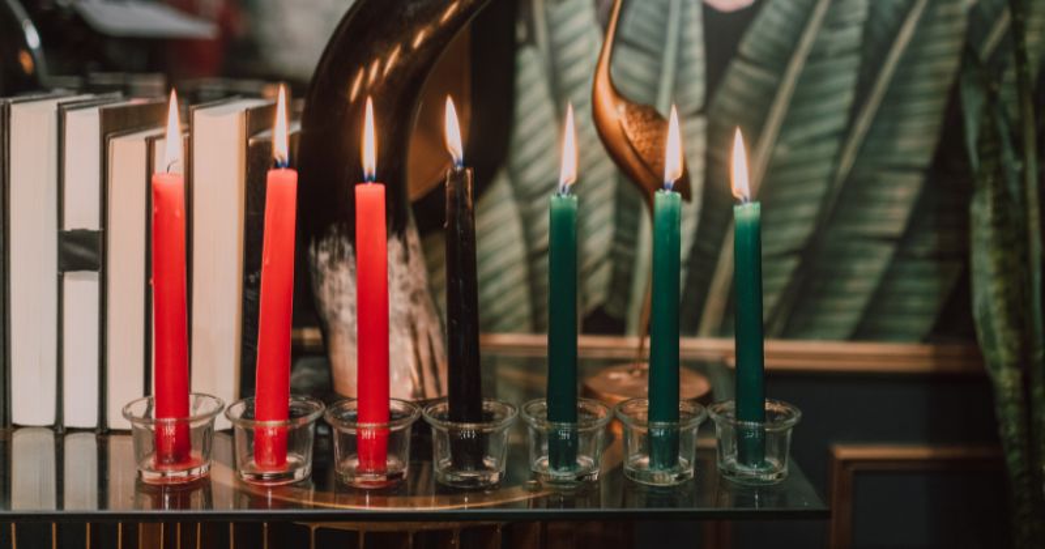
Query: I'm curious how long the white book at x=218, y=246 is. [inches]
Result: Roughly 9.2 in.
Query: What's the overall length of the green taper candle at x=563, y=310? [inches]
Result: Roughly 9.3 in.
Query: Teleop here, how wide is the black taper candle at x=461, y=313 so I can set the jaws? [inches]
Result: Roughly 0.7 in.
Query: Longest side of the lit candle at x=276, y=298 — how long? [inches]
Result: Roughly 9.8 in.
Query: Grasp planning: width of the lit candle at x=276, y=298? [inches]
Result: Roughly 0.7 in.
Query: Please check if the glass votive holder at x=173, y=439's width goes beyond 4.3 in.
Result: No.
